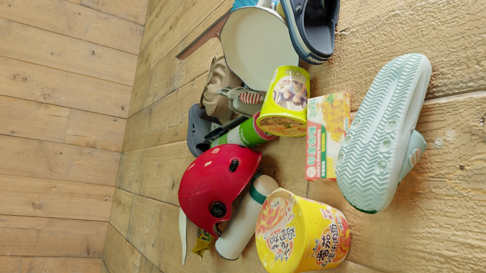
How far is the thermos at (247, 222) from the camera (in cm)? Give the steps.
Edges: (271, 177), (223, 258)
Physical span across the line of sight ≈ 21.6 cm
Span in pixels = √((271 - 223)² + (258 - 177)²) = 94 px
Focal length ≈ 350 px
Distance from the camera = focal length × physical span / span in pixels = 350 × 21.6 / 94 = 80.4 cm
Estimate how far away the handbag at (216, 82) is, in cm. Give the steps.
Edges: (223, 54), (206, 113)
Physical span across the line of sight ≈ 18.2 cm
Span in pixels = √((223 - 206)² + (113 - 54)²) = 61 px
Distance from the camera = focal length × physical span / span in pixels = 350 × 18.2 / 61 = 104.4 cm
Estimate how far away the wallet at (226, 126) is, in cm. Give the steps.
Edges: (205, 139), (246, 116)
Physical span across the line of sight ≈ 12.9 cm
Span in pixels = √((246 - 205)² + (139 - 116)²) = 47 px
Distance from the camera = focal length × physical span / span in pixels = 350 × 12.9 / 47 = 96.1 cm
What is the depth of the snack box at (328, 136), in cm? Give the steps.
Edges: (330, 93), (328, 180)
Physical span across the line of sight ≈ 15.6 cm
Span in pixels = √((330 - 328)² + (180 - 93)²) = 87 px
Distance from the camera = focal length × physical span / span in pixels = 350 × 15.6 / 87 = 62.8 cm
